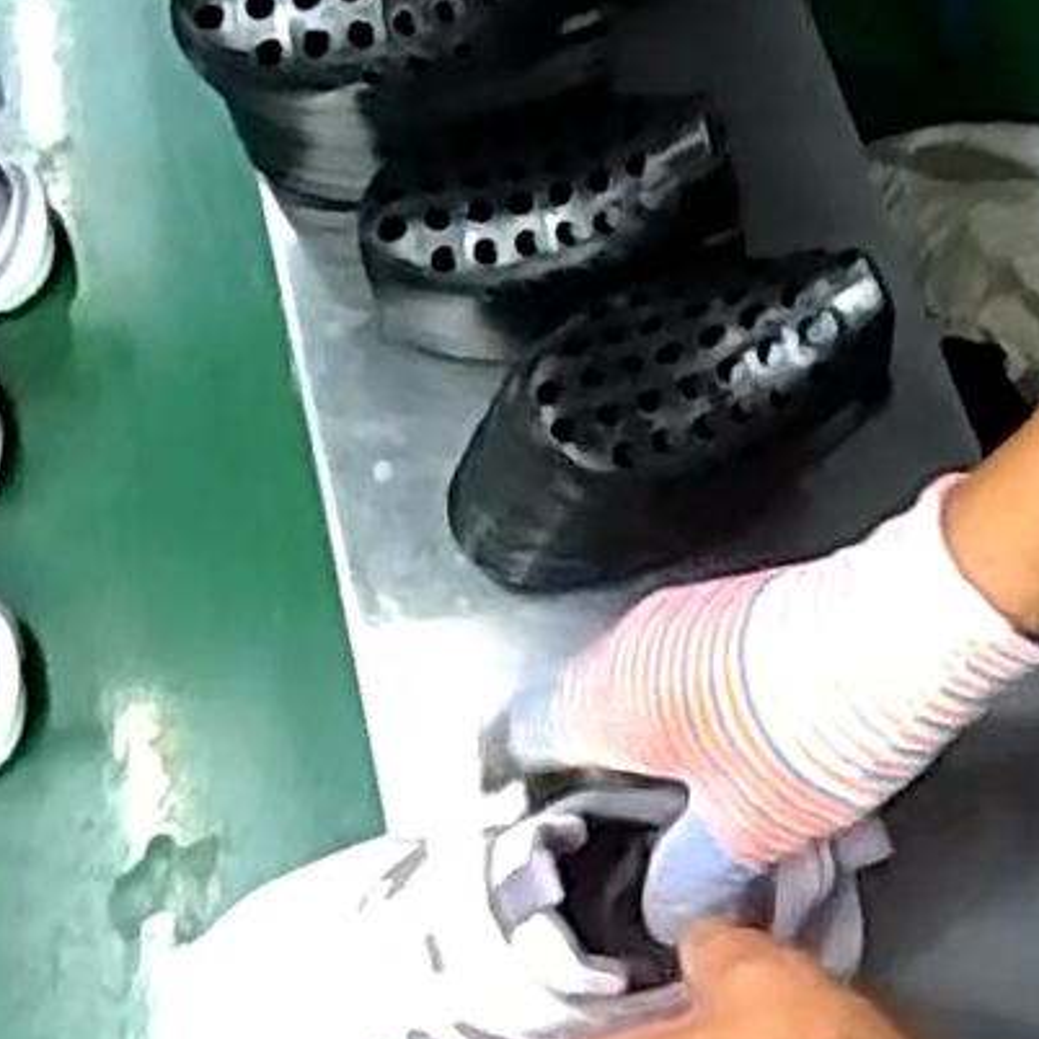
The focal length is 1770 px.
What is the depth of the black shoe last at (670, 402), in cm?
58.4
